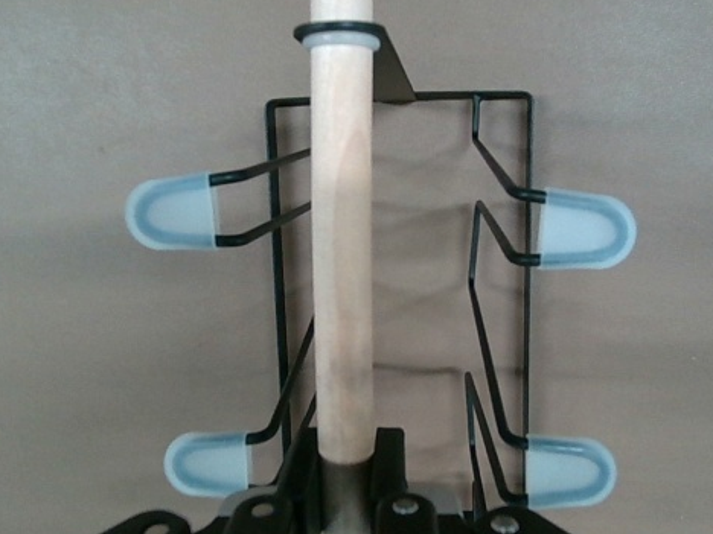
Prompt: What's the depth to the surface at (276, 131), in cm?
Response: 30.4

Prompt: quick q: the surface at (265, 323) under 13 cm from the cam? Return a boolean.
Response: false

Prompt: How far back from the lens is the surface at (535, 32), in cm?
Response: 27.5

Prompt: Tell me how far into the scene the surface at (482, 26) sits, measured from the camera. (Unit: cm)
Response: 27.8

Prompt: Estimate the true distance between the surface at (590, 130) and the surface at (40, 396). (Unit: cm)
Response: 34.0

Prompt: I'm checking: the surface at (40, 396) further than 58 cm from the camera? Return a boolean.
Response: false

